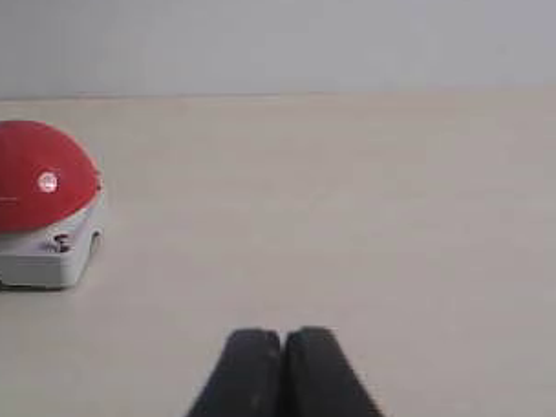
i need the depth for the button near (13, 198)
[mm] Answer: Around 473 millimetres
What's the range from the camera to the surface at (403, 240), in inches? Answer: Around 20.2 inches
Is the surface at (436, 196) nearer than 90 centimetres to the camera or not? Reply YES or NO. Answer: YES
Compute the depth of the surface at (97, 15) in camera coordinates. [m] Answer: Around 0.661 metres
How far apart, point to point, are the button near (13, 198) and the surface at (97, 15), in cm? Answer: Around 23.3 centimetres
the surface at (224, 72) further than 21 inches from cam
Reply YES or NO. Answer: YES
